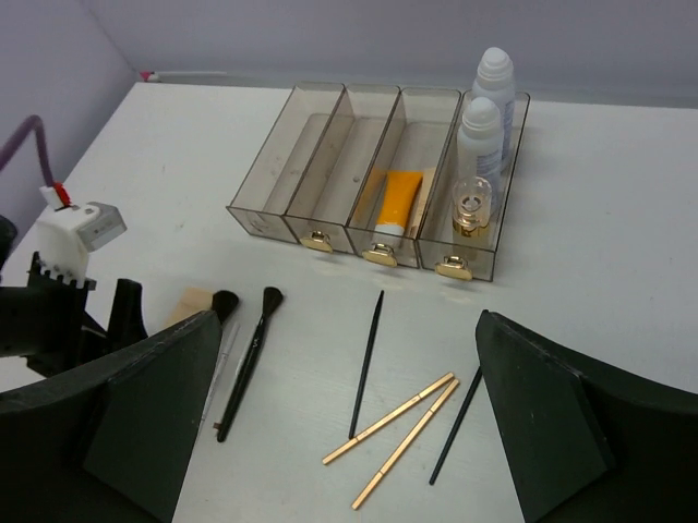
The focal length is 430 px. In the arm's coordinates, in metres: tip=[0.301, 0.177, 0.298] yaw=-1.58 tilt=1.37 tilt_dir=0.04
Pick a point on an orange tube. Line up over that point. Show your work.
Orange tube: pixel (400, 198)
Going straight down, the gripper lands at: (424, 433)
Gap right in the image ≈ -0.004 m
Gap up in the image ≈ 0.266 m
Image right, in the arm's axes = (cos(yaw), sin(yaw)) = (cos(-1.58), sin(-1.58)) = (-0.009, -1.000)
Image up, in the arm's axes = (-sin(yaw), cos(yaw)) = (1.000, -0.009)
Move = gap right × image right + gap up × image up = -0.004 × (-0.009, -1.000) + 0.266 × (1.000, -0.009) = (0.266, 0.002) m
Target = tip + move = (0.301, 0.177) + (0.266, 0.002) = (0.567, 0.179) m
Length of the move = √(0.266² + 0.002²) = 0.266 m
Already lined up (within 0.02 m)? 0.266 ≥ 0.02, so no
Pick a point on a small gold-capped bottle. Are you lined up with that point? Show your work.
Small gold-capped bottle: pixel (471, 208)
Going straight down, the gripper lands at: (424, 433)
Gap right in the image ≈ 0.067 m
Gap up in the image ≈ 0.181 m
Image right, in the arm's axes = (cos(yaw), sin(yaw)) = (cos(-1.58), sin(-1.58)) = (-0.009, -1.000)
Image up, in the arm's axes = (-sin(yaw), cos(yaw)) = (1.000, -0.009)
Move = gap right × image right + gap up × image up = 0.067 × (-0.009, -1.000) + 0.181 × (1.000, -0.009) = (0.180, -0.069) m
Target = tip + move = (0.301, 0.177) + (0.180, -0.069) = (0.481, 0.108) m
Length of the move = √(0.180² + (-0.069)²) = 0.193 m
Lined up (within 0.02 m)? 0.193 ≥ 0.02, so no
